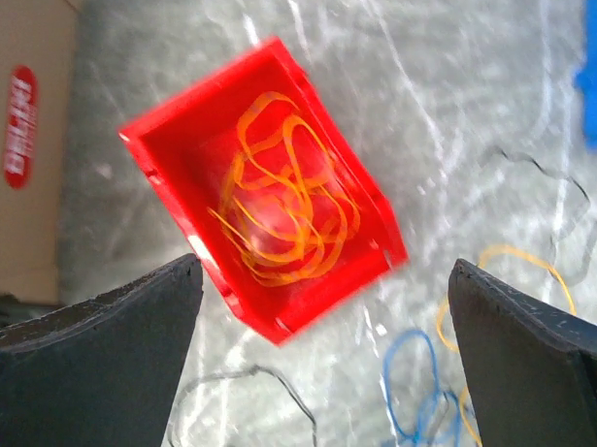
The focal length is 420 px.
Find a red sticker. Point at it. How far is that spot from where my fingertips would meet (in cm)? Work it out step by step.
Where the fingertips would meet: pixel (325, 266), depth ≈ 14.9 cm
Red sticker: pixel (21, 111), depth ≈ 26.5 cm
Forward = object depth - fingertip depth = 26.5 - 14.9 = 11.6 cm
Right of the fingertips ≈ -19.9 cm
Down from the fingertips ≈ -8.5 cm
Straight-line distance = sqrt(forward^2 + right^2 + down^2) = sqrt(11.6^2 + (-19.9)^2 + (-8.5)^2) = 24.6 cm
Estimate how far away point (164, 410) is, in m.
0.118
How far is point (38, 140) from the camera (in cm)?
28.5
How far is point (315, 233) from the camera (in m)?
0.317
